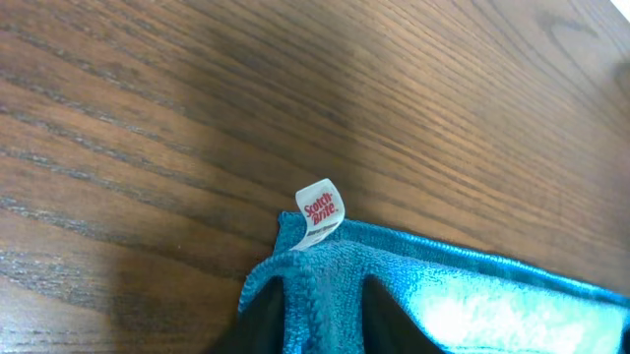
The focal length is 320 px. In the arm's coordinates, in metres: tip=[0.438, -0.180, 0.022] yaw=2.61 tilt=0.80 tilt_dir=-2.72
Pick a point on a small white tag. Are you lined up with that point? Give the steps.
Small white tag: pixel (319, 213)
Where the gripper would land, going straight down: (314, 290)
Error right in the image: about 0.017 m
Error up in the image: about 0.025 m
Image right, in the arm's axes = (cos(yaw), sin(yaw)) = (cos(2.61), sin(2.61)) = (-0.862, 0.507)
Image up, in the arm's axes = (-sin(yaw), cos(yaw)) = (-0.507, -0.862)
Move = error right * image right + error up * image up = 0.017 * (-0.862, 0.507) + 0.025 * (-0.507, -0.862) = (-0.027, -0.013) m
New position = tip + move = (0.438, -0.180) + (-0.027, -0.013) = (0.411, -0.193) m
Distance to move = sqrt((-0.027)^2 + (-0.013)^2) = 0.030 m
Lined up (within 0.02 m)? 0.030 >= 0.02, so no
